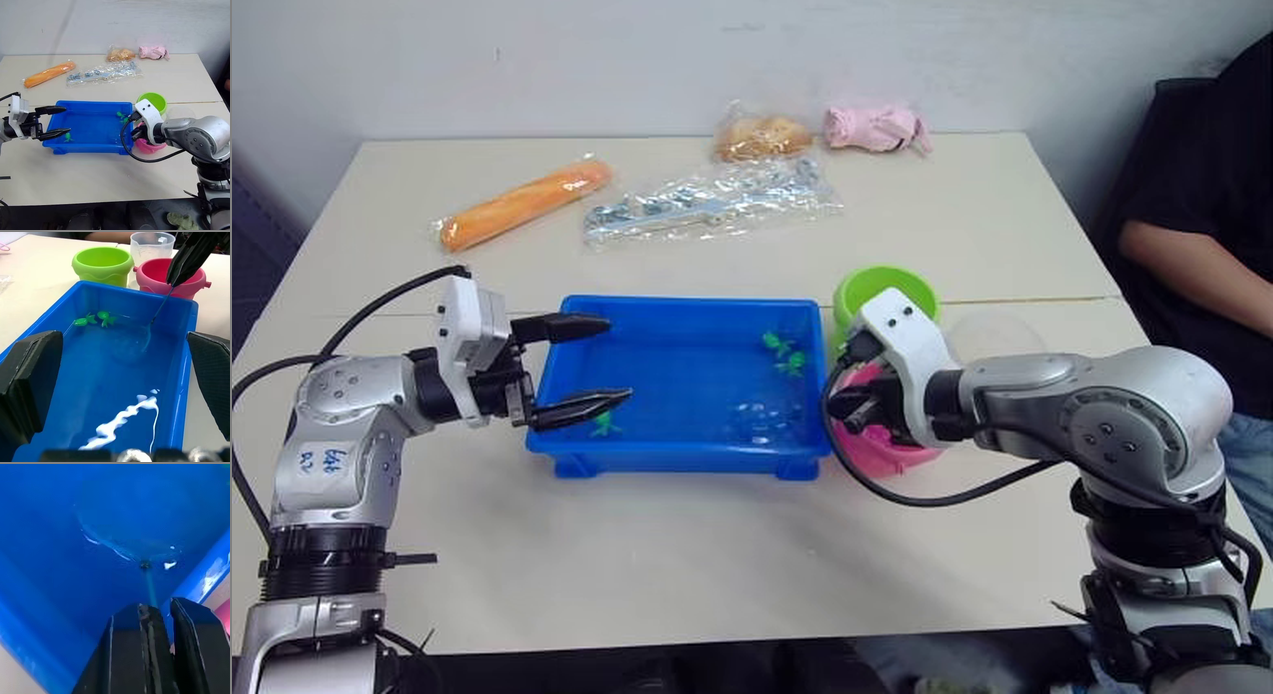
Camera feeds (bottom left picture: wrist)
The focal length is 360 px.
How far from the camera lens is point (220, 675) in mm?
62

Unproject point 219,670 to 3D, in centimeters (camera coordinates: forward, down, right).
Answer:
(6.3, 1.6, 1.9)

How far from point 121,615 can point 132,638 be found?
0.01m

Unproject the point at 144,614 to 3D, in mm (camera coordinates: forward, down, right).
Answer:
(81, 8, 7)

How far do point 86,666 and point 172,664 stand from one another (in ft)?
0.05

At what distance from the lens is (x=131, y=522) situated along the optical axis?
18.1 centimetres

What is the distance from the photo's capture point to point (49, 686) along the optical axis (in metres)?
0.12

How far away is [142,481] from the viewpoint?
0.19 metres

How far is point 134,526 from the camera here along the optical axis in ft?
0.59

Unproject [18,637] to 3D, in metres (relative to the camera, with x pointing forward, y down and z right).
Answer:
(0.125, 0.020, -0.033)

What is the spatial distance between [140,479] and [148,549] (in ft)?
0.14

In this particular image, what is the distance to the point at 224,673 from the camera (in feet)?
0.20

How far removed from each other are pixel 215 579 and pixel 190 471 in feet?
0.29

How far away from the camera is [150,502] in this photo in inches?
7.23

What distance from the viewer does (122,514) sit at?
183mm

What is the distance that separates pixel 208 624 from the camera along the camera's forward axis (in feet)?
0.24
